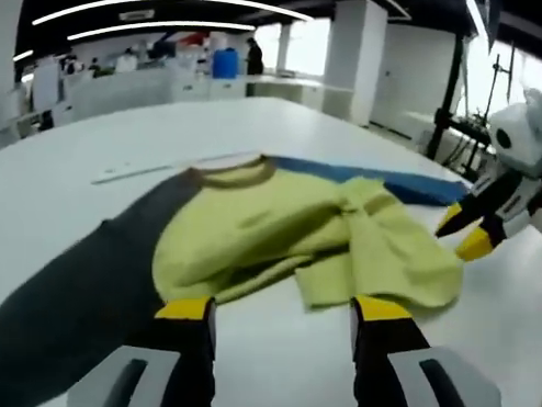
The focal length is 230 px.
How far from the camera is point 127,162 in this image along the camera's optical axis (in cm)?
33.5

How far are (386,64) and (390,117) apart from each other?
1.123 m

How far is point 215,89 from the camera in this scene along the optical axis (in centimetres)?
205.7

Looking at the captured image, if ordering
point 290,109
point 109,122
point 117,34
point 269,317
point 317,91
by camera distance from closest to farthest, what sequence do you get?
point 269,317, point 109,122, point 290,109, point 317,91, point 117,34

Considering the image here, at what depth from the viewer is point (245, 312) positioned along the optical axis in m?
0.156

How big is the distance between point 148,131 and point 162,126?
0.150 feet

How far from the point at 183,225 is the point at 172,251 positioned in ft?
0.129

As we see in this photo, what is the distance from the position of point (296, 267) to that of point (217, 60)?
255.1cm

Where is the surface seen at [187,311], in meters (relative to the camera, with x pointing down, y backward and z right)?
(0.046, -0.088, -0.037)

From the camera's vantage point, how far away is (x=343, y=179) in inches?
13.41

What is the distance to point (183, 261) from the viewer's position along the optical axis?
0.178 meters

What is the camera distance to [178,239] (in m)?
0.206

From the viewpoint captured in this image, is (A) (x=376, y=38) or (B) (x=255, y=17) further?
(B) (x=255, y=17)

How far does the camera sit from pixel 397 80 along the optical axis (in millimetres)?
3501

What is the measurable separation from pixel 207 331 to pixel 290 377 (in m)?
0.077

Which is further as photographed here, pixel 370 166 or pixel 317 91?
pixel 317 91

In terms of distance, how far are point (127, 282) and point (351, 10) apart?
180.03 inches

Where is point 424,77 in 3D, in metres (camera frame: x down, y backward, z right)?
(-2.277, -3.043, 2.722)

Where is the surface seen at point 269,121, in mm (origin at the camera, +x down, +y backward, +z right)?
(-220, -596, -6)

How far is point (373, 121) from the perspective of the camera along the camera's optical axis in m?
4.247

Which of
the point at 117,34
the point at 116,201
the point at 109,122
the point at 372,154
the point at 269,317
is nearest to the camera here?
the point at 269,317

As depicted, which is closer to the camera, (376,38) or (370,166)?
(370,166)

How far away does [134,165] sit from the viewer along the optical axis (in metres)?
0.328
